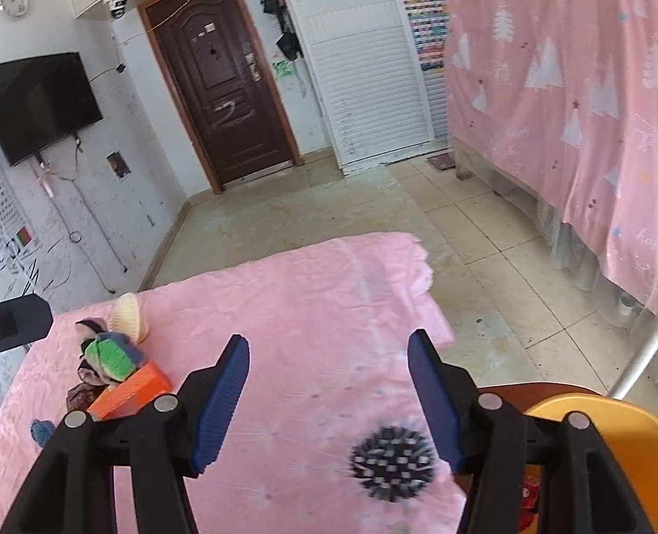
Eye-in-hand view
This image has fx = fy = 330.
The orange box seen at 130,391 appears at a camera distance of 23 cm.
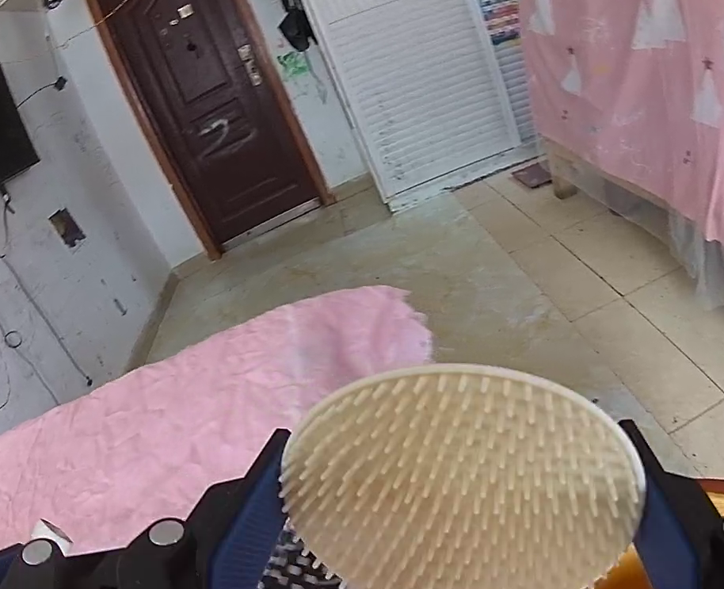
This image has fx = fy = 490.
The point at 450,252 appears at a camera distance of 194 cm.
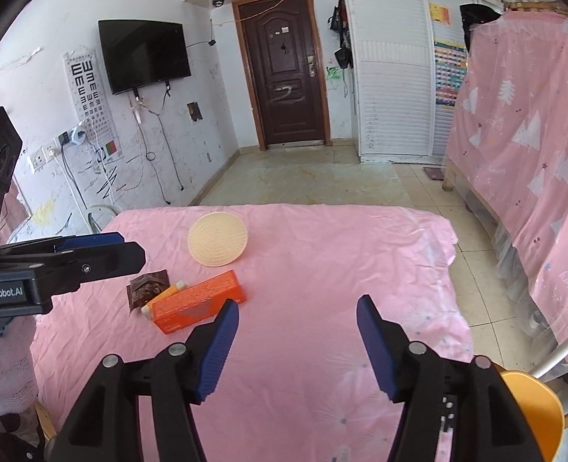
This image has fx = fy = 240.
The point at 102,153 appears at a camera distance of 100 cm.
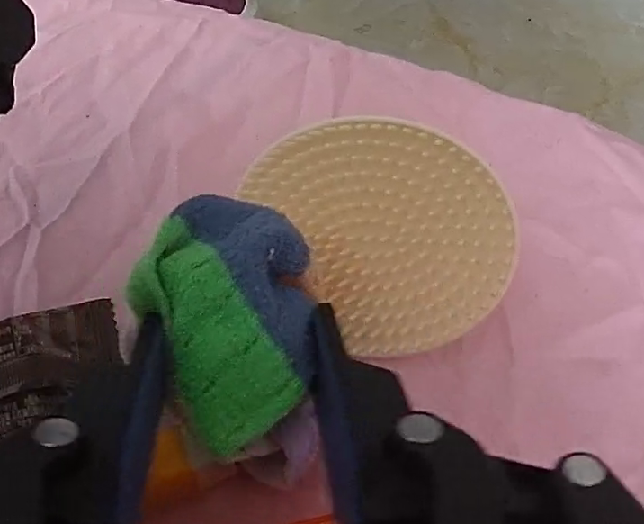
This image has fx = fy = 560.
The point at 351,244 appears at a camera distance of 14 cm.
